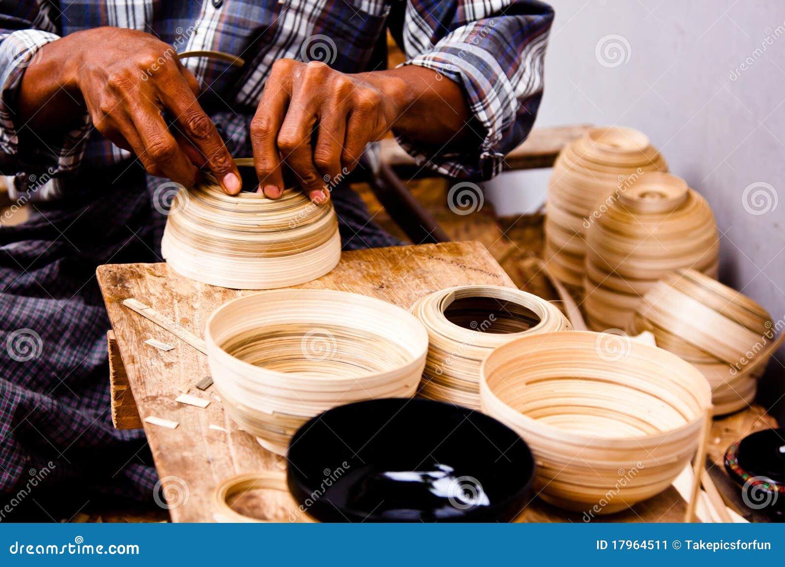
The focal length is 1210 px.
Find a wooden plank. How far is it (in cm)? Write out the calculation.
Location: (188, 364)
Opposite edges: (125, 364), (682, 501)
Size in the image = √((682 - 125)² + (501 - 364)²) = 574 px
Physical size ≈ 38.9 cm
Depth = focal length · physical size / size in the image = 1210 · 38.9 / 574 = 82.0 cm
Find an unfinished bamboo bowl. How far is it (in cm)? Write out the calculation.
Location: (597, 414)
Opposite edges: (483, 375), (696, 447)
Size in the image = √((696 - 483)² + (447 - 375)²) = 225 px
Physical size ≈ 13.2 cm
Depth = focal length · physical size / size in the image = 1210 · 13.2 / 225 = 71.0 cm
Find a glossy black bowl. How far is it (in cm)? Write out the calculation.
Location: (407, 464)
Opposite edges: (287, 457), (532, 469)
Size in the image = √((532 - 287)² + (469 - 457)²) = 245 px
Physical size ≈ 13.5 cm
Depth = focal length · physical size / size in the image = 1210 · 13.5 / 245 = 66.7 cm
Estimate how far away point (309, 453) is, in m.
0.67
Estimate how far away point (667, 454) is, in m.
0.66
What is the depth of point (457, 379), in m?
0.76
